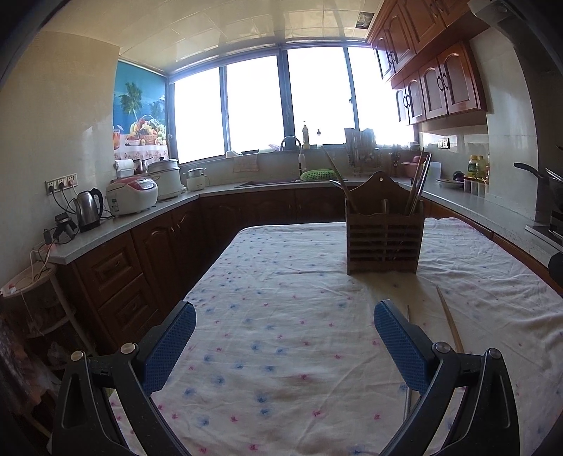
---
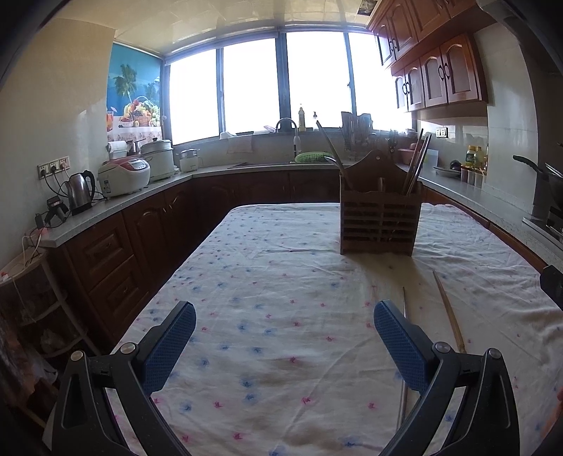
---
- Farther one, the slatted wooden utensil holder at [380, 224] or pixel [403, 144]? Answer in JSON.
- {"estimate": "pixel [403, 144]"}
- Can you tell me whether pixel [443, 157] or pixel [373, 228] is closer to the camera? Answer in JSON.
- {"estimate": "pixel [373, 228]"}
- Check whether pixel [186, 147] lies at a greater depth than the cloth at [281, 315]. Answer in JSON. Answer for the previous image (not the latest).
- {"estimate": true}
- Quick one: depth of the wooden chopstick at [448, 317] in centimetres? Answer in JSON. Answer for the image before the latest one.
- {"estimate_cm": 23}
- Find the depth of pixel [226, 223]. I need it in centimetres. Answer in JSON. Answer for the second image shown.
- {"estimate_cm": 56}
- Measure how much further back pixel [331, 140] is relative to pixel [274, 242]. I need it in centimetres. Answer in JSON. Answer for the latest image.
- {"estimate_cm": 126}
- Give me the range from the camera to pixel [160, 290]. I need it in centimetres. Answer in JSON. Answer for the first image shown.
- {"estimate_cm": 104}
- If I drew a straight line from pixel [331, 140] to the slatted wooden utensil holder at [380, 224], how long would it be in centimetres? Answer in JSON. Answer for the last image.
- {"estimate_cm": 161}
